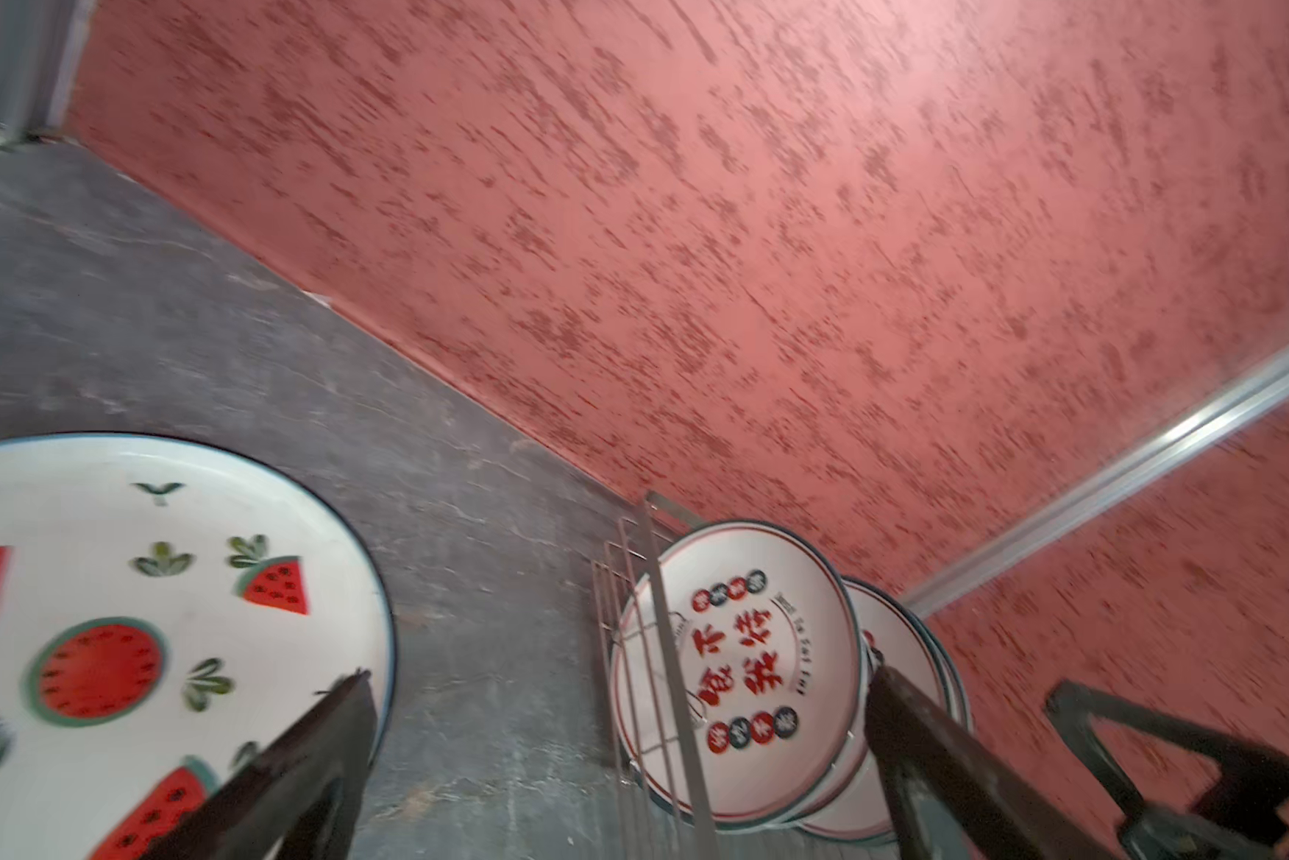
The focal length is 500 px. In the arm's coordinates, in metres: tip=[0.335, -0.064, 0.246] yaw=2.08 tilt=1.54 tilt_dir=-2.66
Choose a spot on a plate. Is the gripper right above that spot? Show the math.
Plate: at (152, 597)
Spot straight below the gripper: below the image
Offset right in the image ≈ -0.099 m
Offset up in the image ≈ 0.104 m
Image right, in the arm's axes = (cos(yaw), sin(yaw)) = (cos(2.08), sin(2.08)) = (-0.487, 0.873)
Image up, in the arm's axes = (-sin(yaw), cos(yaw)) = (-0.873, -0.487)
Move = offset right × image right + offset up × image up = -0.099 × (-0.487, 0.873) + 0.104 × (-0.873, -0.487) = (-0.043, -0.137) m
Goal = tip + move = (0.335, -0.064) + (-0.043, -0.137) = (0.292, -0.201) m
Length of the move = √((-0.043)² + (-0.137)²) = 0.144 m
Lined up (within 0.02 m)? 0.144 ≥ 0.02, so no
